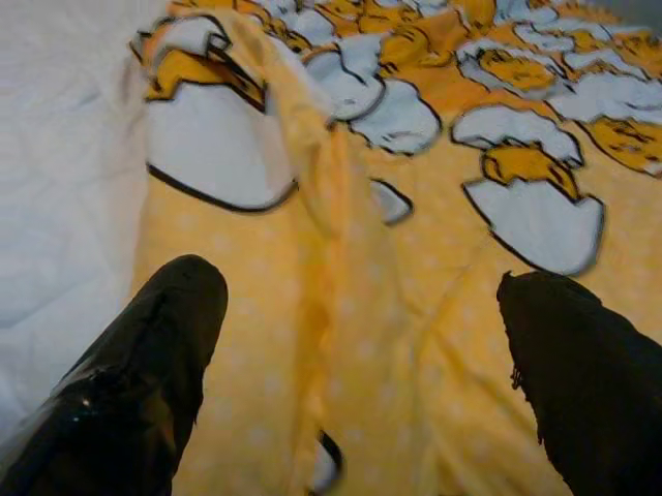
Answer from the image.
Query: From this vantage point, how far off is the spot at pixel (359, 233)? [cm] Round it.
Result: around 25 cm
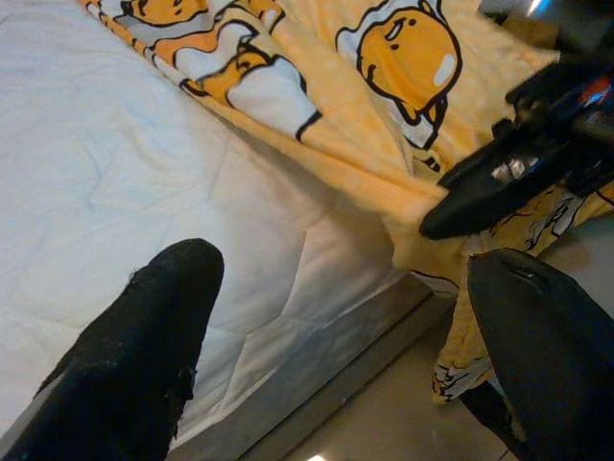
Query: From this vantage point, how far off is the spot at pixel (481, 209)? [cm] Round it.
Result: around 19 cm
